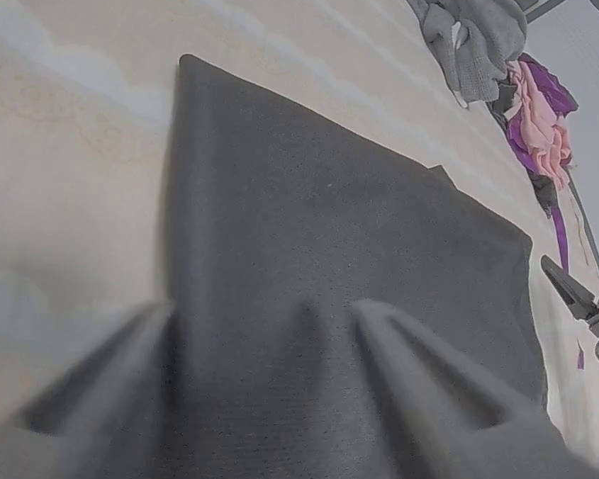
Tell me which of pixel (239, 47) and pixel (341, 9) sits nearer to the lens.
Answer: pixel (239, 47)
What's the distance from my viewpoint to pixel (584, 128)? Round it.
Answer: 99 cm
Let me know the depth of pixel (344, 98). Round it.
Answer: 21 cm
Pixel (560, 161) is how far from the camera? Round it.
Answer: 61 cm
How far away from the viewer does pixel (259, 290) sit? Round it.
Answer: 10 cm
How far is pixel (236, 160) from where the picture was taken? Round it.
Answer: 10 cm
How distant is pixel (584, 128) from pixel (236, 160)? Round it.
Answer: 133 cm
What is the true 3D distance from pixel (344, 98) to pixel (239, 47)? Round it.
Answer: 8 cm
